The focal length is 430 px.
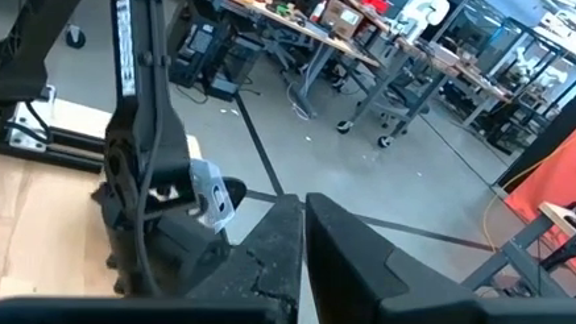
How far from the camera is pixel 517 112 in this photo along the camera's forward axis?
590.8 cm

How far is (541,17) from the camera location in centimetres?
548.0

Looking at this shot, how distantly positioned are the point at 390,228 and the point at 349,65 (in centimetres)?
209.3

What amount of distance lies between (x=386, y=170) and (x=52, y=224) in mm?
3506

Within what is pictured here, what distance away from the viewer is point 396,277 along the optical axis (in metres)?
0.065

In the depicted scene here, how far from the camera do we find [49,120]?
0.687m

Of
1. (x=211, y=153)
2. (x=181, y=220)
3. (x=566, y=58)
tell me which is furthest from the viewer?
(x=566, y=58)

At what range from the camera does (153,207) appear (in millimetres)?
389

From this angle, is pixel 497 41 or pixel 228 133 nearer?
pixel 228 133

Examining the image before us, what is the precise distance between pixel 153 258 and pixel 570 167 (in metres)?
4.832

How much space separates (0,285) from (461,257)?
3.340m

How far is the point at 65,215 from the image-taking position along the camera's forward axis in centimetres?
59.0

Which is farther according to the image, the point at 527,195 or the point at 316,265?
the point at 527,195

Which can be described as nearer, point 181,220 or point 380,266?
point 380,266

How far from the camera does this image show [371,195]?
10.878 ft

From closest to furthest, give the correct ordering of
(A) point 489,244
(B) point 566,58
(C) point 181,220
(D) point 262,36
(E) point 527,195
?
(C) point 181,220 < (D) point 262,36 < (A) point 489,244 < (E) point 527,195 < (B) point 566,58

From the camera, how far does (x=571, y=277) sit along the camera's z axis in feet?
9.690

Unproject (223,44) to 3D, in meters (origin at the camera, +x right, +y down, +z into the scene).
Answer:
(-0.461, -0.836, 2.945)

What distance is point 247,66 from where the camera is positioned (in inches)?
123.99

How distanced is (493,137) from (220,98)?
4566 millimetres

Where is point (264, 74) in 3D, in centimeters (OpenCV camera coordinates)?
(-23.7, -85.0, 407.2)

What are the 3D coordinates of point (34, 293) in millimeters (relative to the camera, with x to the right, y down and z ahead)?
(-298, 154, 486)

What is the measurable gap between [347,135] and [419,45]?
1010 millimetres
